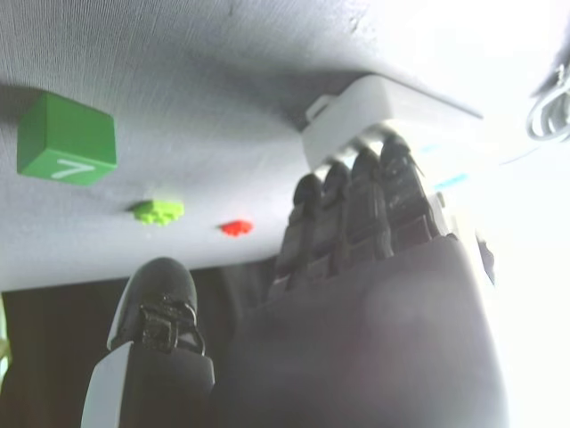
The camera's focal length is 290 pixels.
**From where this photo was taken, how far away is point (556,123)? Use inches.**
10.2

**Say the depth of point (257,272). Use inches.**
33.6

**I need to know: is point (199,133) over 20in from the camera? (yes/no)**
No.

**Point (94,33) is how far from the camera? Use inches.**
4.4

